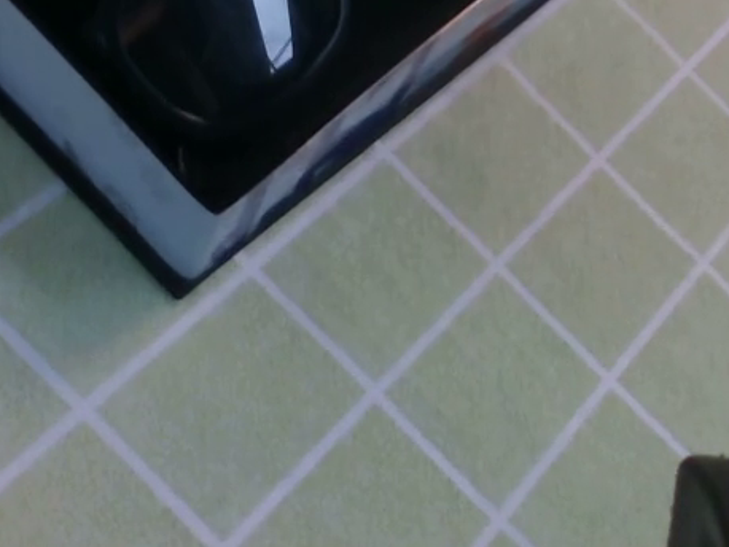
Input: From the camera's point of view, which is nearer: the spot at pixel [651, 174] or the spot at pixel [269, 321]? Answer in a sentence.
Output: The spot at pixel [269, 321] is in front.
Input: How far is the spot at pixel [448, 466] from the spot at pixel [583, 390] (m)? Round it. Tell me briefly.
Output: 0.05 metres
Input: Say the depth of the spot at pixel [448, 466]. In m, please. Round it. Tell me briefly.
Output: Depth: 0.23 metres.
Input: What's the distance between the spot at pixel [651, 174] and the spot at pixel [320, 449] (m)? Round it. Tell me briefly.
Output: Straight line: 0.13 metres.
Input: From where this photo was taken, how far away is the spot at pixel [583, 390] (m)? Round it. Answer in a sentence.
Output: That's 0.25 metres.
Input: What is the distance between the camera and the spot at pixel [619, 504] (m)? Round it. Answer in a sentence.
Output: I'd estimate 0.24 metres.
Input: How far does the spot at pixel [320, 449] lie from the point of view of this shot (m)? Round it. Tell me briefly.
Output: About 0.22 metres.
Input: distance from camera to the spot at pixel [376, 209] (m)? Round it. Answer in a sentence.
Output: It's roughly 0.25 metres from the lens.
